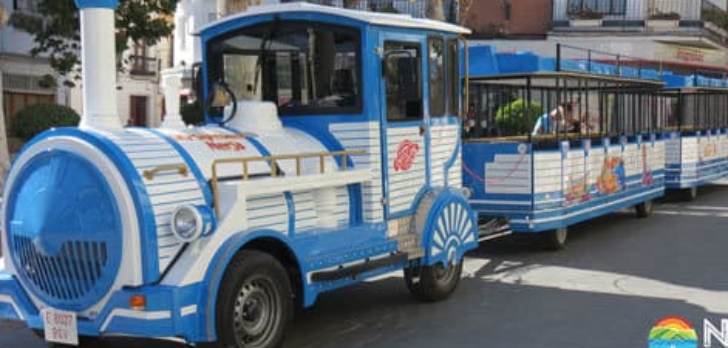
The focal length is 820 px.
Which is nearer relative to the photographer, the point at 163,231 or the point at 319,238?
the point at 163,231

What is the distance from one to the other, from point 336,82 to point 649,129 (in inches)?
370

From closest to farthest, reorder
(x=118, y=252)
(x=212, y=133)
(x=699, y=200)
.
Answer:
(x=118, y=252), (x=212, y=133), (x=699, y=200)

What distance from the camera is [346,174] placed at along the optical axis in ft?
20.7

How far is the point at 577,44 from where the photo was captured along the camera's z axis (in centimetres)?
2547

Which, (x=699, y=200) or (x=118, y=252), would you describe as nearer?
(x=118, y=252)

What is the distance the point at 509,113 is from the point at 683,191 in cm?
724

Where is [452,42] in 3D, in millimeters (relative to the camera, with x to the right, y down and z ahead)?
(844, -1258, 7816)

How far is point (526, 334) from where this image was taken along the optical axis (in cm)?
640

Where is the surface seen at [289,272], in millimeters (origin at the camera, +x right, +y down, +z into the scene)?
(-541, 722, 6009)

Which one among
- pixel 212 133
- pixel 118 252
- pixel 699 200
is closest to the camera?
pixel 118 252

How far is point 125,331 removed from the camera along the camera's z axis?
196 inches

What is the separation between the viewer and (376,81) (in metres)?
6.70

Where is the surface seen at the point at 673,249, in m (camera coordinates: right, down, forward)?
(3.96, 0.97, 10.39)

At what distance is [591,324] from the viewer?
265 inches

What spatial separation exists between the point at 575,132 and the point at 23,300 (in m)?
8.08

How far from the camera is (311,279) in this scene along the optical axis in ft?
19.4

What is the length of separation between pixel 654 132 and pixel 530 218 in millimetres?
5621

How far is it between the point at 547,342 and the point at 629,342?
24.9 inches

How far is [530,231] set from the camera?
32.3 ft

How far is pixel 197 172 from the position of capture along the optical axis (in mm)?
5366

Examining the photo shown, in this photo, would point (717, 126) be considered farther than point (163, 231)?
Yes

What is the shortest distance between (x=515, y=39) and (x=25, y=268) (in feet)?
74.5
